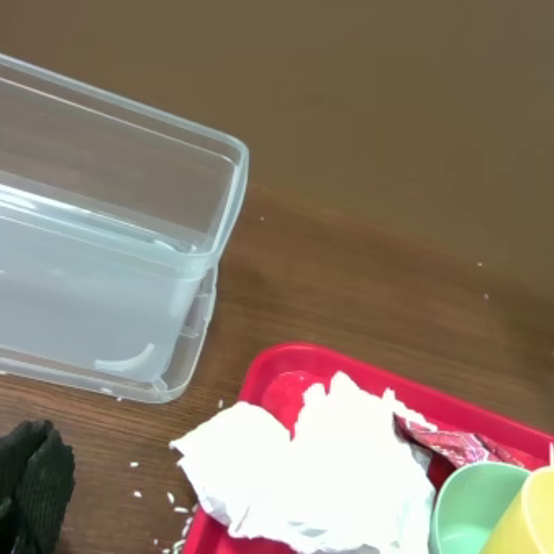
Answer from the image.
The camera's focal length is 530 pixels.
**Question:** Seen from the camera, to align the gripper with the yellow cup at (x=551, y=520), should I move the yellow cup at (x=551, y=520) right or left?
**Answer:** left

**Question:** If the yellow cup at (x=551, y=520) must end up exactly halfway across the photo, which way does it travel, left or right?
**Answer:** left

